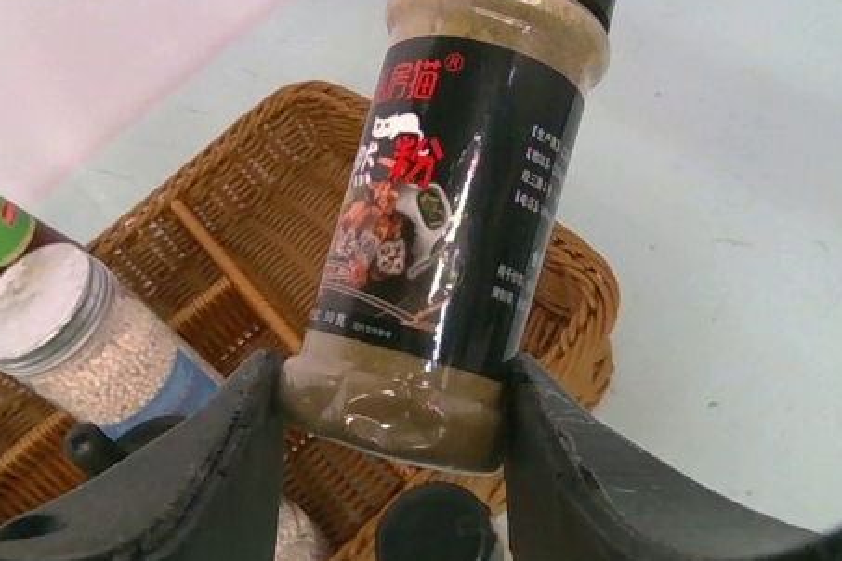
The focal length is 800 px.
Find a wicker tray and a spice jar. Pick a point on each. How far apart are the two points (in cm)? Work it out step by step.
Wicker tray: at (179, 234), depth ≈ 51.2 cm
Spice jar: at (497, 13), depth ≈ 12.5 cm
Offset in the image plane ≈ 16.0 cm
Depth offset = 51.2 − 12.5 = 38.7 cm
Straight-line distance = √(offset in the image plane² + depth offset²) = √(16.0² + 38.7²) = 41.9 cm
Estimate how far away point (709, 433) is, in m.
0.36
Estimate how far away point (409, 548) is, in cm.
26.3
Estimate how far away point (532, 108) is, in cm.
12.6
